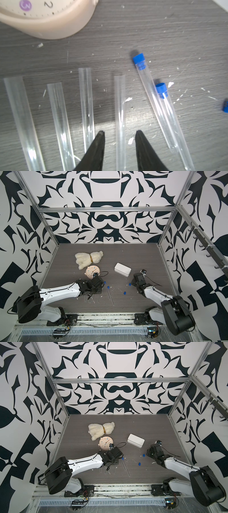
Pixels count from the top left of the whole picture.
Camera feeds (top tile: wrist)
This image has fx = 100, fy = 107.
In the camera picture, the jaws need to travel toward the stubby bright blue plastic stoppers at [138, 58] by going up.
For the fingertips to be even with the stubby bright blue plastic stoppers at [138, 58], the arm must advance 7.3 cm.
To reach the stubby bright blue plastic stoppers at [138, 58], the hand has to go right.
